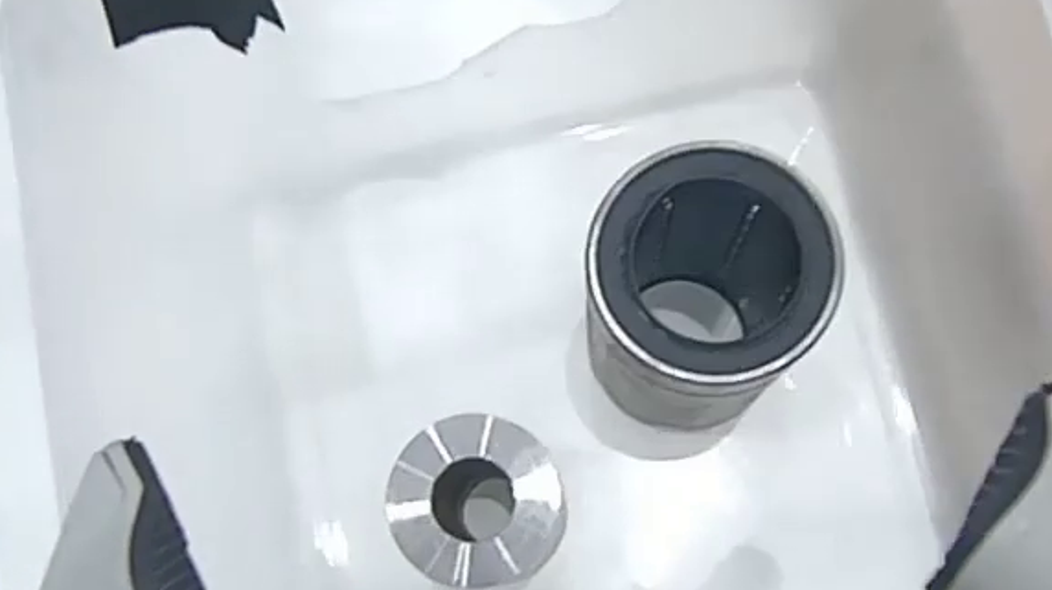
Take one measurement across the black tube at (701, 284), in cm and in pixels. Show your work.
True size: about 5.0 cm
Endpoints: (614, 189), (782, 371)
Apparent size = sqrt((782 - 614)^2 + (371 - 189)^2) = 248 px
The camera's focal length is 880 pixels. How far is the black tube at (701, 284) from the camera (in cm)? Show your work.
Depth = focal length * true size / apparent size = 880 * 5.0 / 248 = 17.7 cm
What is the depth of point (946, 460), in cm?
22.8
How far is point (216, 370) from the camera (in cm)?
23.9
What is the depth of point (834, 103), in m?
0.247
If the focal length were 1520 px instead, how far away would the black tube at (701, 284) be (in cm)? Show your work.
Depth = focal length * true size / apparent size = 1520 * 5.0 / 248 = 30.6 cm
